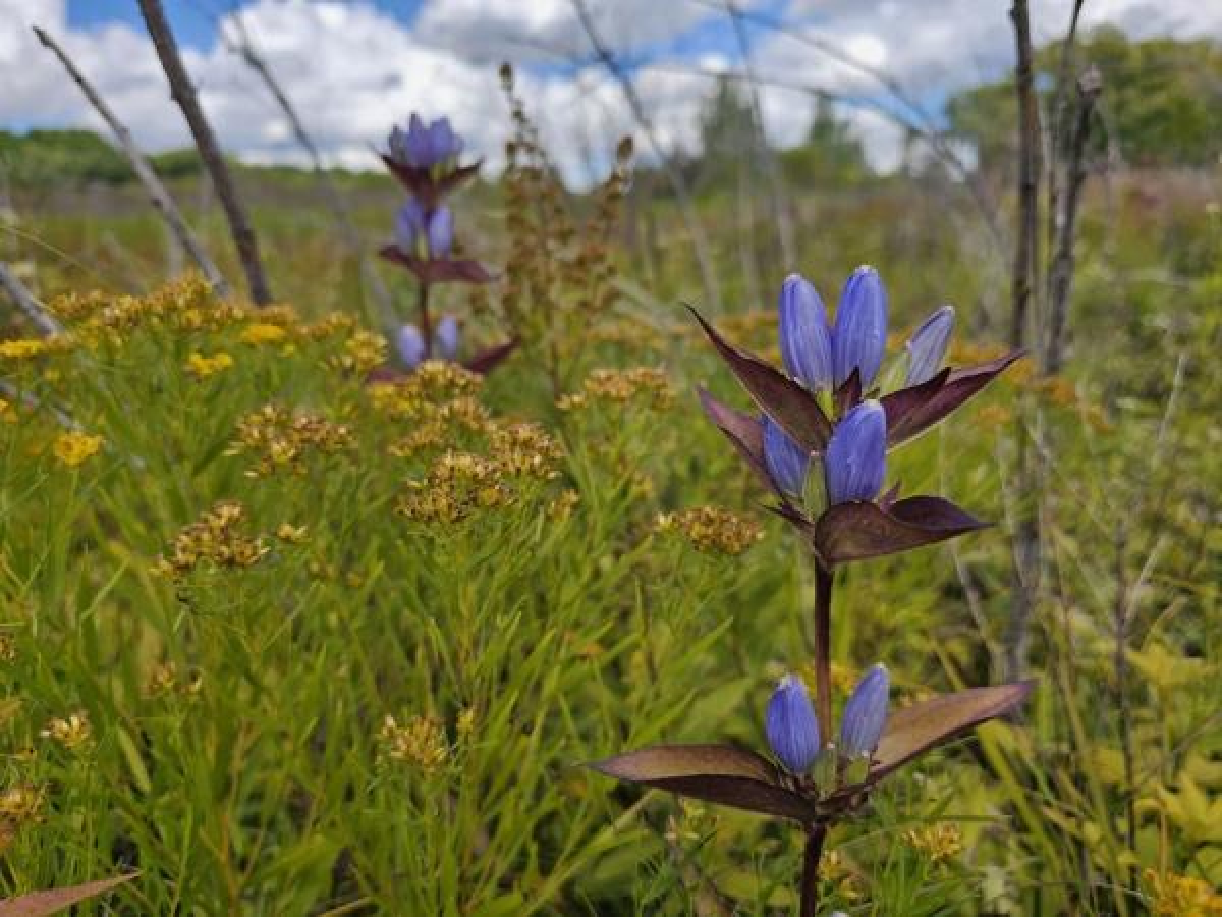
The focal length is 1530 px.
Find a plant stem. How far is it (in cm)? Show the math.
Position in the image: (823, 651)
Endpoints: (817, 561), (823, 746)
Size in the image = √((823 - 817)² + (746 - 561)²) = 185 px
True size ≈ 5.4 cm
Distance = focal length · true size / size in the image = 1530 · 5.4 / 185 = 44.7 cm
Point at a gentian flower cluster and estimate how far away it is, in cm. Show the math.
Position in the image: (432, 239)
Endpoints: (416, 115), (442, 359)
Size in the image = √((442 - 416)² + (359 - 115)²) = 245 px
True size ≈ 13.9 cm
Distance = focal length · true size / size in the image = 1530 · 13.9 / 245 = 86.8 cm
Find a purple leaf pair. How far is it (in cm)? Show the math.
Position in the image: (791, 791)
Endpoints: (599, 771), (1027, 693)
Size in the image = √((1027 - 599)² + (771 - 693)²) = 435 px
True size ≈ 12.5 cm
Distance = focal length · true size / size in the image = 1530 · 12.5 / 435 = 44.0 cm
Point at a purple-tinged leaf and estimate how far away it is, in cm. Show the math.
Position in the image: (711, 777)
Endpoints: (591, 765), (809, 803)
Size in the image = √((809 - 591)² + (803 - 765)²) = 221 px
True size ≈ 6.3 cm
Distance = focal length · true size / size in the image = 1530 · 6.3 / 221 = 43.6 cm
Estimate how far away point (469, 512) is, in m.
0.497
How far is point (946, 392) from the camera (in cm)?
43.4
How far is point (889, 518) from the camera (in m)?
0.418
